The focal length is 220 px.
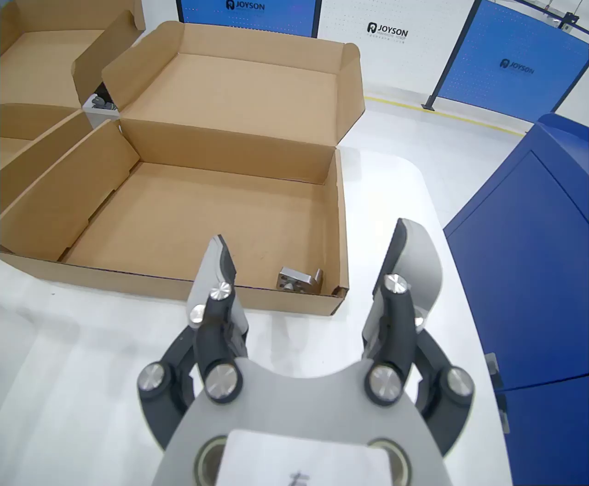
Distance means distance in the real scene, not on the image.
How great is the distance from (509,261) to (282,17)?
2.880 m

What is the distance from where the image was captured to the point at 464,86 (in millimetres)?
2252

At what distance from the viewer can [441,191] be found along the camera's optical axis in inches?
59.37

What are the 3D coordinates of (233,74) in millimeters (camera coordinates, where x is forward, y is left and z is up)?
(372, 125, 273)

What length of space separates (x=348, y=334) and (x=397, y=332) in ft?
0.547

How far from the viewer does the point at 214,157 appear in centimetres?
32.2

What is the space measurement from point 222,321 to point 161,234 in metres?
0.235

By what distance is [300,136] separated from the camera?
0.306 metres

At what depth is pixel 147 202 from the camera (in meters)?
0.287

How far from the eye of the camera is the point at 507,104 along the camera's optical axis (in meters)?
2.289

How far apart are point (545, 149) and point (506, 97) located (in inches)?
117.85

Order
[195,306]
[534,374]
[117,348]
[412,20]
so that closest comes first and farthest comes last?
[195,306]
[117,348]
[534,374]
[412,20]

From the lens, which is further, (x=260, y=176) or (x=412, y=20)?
(x=412, y=20)

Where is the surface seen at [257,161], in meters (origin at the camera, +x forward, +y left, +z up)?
(0.322, 0.067, 0.103)

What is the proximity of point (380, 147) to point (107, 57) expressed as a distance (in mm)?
1769

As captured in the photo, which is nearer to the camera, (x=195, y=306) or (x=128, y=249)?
(x=195, y=306)

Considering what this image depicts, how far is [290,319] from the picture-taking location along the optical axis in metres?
0.223

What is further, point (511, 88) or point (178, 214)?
point (511, 88)

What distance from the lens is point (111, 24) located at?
290mm

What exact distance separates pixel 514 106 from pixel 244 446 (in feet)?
11.490

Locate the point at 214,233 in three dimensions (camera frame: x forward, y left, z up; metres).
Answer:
(0.271, 0.111, -0.002)

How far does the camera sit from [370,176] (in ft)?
1.263

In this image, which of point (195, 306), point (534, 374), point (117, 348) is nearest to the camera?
point (195, 306)
